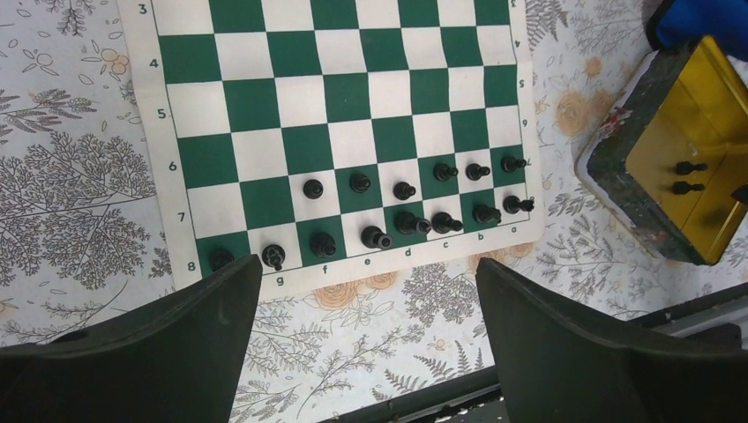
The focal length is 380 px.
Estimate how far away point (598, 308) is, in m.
0.41
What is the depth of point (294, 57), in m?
0.29
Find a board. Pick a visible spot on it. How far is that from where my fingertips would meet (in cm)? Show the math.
Where the fingertips would meet: pixel (370, 263), depth: about 14.9 cm
Board: pixel (297, 92), depth: about 29.4 cm
Forward = object depth - fingertip depth = 29.4 - 14.9 = 14.5 cm
Right of the fingertips: about -5.8 cm
Down from the fingertips: about -11.5 cm
Total distance = sqrt(forward^2 + right^2 + down^2) = sqrt(14.5^2 + (-5.8)^2 + (-11.5)^2) = 19.4 cm
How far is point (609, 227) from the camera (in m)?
0.41
